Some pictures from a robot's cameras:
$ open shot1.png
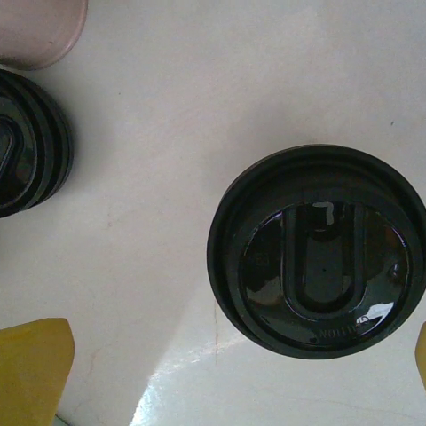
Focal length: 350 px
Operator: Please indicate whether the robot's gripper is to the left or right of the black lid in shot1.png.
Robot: left
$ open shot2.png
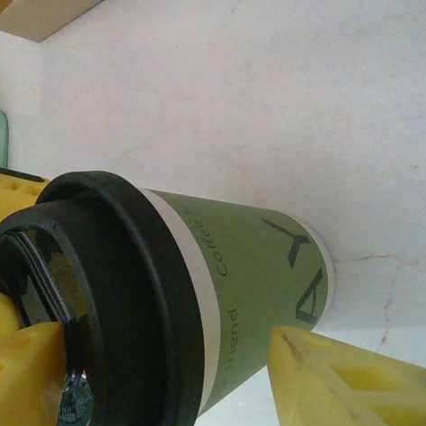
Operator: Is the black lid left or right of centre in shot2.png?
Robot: left
